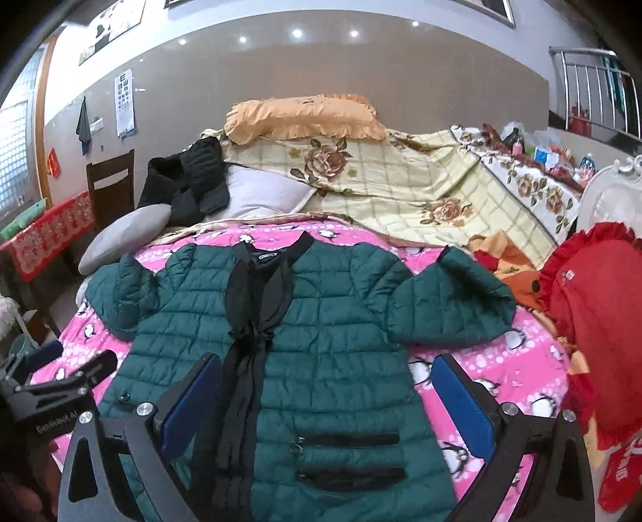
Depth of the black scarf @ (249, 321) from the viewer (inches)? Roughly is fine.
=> Roughly 15 inches
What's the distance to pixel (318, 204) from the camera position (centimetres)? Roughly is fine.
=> Roughly 101 centimetres
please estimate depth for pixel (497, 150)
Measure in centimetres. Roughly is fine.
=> Roughly 85 centimetres
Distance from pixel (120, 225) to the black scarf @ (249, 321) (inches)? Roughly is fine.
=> Roughly 32 inches
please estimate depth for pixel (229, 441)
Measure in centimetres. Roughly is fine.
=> Roughly 23 centimetres
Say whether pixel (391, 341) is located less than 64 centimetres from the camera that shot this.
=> Yes
